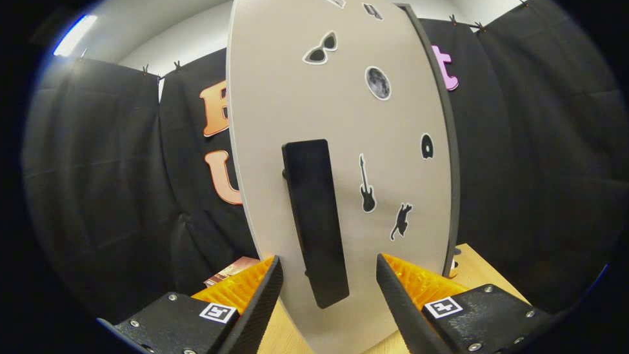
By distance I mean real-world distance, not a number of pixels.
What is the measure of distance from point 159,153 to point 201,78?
52.9cm

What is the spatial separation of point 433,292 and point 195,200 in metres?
1.167

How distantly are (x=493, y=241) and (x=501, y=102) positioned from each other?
2.821 ft

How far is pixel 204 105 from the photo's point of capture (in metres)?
0.932

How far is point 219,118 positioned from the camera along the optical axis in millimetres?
911

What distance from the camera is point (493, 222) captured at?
30.90 inches

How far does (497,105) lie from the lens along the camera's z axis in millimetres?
702

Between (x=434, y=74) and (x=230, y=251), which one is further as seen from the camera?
(x=230, y=251)

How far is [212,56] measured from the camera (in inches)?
36.24

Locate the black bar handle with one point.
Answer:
[315, 221]

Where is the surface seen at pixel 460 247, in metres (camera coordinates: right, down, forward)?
(0.645, 0.370, 0.734)

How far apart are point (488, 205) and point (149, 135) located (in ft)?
6.151

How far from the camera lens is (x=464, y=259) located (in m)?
0.637

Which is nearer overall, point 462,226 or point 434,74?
point 434,74

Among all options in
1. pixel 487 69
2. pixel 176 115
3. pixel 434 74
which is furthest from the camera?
pixel 176 115

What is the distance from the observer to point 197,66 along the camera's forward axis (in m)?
0.942

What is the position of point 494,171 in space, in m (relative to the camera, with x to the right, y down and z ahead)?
(0.876, -0.021, 0.759)

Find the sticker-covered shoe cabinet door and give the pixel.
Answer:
[297,91]

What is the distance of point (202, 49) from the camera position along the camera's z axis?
104.3cm
